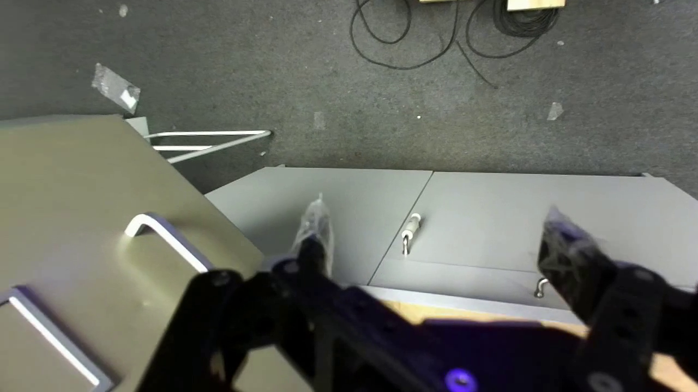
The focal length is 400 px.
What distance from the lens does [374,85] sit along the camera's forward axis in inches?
54.73

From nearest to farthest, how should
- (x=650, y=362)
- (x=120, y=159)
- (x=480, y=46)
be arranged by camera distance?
(x=650, y=362) → (x=120, y=159) → (x=480, y=46)

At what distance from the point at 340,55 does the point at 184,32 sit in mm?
669

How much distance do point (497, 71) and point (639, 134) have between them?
44.7 cm

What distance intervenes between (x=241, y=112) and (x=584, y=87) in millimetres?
1202

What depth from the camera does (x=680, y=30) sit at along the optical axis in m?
1.069

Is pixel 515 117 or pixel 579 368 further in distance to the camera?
pixel 515 117

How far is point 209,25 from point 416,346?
1715mm

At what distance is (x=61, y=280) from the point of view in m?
0.288

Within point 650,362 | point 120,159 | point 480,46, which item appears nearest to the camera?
point 650,362

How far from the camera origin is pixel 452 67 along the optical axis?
128.7cm

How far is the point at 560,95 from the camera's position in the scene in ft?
3.956

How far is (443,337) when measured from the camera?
0.084m

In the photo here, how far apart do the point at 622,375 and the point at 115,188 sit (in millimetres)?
409

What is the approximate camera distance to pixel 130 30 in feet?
5.491

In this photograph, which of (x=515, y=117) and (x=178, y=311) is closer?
(x=178, y=311)

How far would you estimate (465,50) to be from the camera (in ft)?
4.131

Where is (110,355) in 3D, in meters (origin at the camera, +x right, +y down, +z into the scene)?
(-0.163, 0.108, 0.270)

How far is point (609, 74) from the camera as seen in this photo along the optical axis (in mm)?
1149

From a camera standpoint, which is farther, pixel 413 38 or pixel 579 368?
pixel 413 38

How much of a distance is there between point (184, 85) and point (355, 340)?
1.790m

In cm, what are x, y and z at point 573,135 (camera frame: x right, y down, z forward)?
(67.8, -18.5, 122.4)

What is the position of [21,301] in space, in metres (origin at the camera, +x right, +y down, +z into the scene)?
(-0.213, 0.068, 0.259)
